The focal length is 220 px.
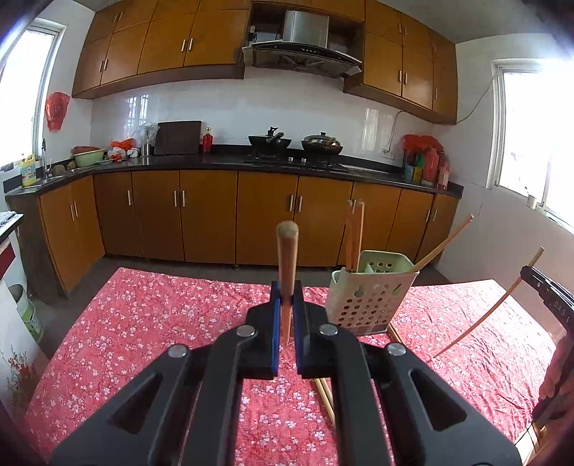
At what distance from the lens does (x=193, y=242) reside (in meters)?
1.47

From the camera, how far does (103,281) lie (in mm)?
1150

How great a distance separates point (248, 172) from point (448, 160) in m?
1.97

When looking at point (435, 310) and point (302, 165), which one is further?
point (302, 165)

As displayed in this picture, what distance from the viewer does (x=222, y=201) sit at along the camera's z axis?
1378mm

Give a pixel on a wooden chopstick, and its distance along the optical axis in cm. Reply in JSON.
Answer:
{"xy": [287, 258], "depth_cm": 9.1}

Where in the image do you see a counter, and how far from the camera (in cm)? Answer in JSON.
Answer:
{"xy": [251, 169], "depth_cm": 131.8}

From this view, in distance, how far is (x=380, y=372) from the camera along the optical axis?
0.06 metres

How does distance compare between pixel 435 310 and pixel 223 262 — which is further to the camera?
pixel 223 262

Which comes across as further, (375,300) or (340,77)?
(340,77)

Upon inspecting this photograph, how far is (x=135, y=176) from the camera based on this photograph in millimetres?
1213

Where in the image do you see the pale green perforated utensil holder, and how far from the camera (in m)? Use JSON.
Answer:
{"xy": [370, 294], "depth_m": 0.312}

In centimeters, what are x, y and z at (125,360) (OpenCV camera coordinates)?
(-24.6, 19.4, 22.8)

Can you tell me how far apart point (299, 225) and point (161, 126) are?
145.9cm

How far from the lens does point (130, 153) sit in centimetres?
152.2

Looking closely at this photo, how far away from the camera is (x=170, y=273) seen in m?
1.44

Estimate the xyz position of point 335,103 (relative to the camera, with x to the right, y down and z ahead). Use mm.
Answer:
(445, -1176, 1702)

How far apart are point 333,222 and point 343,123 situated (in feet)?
3.18

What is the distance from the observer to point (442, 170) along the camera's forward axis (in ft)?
5.23

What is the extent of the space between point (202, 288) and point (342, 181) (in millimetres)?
1229
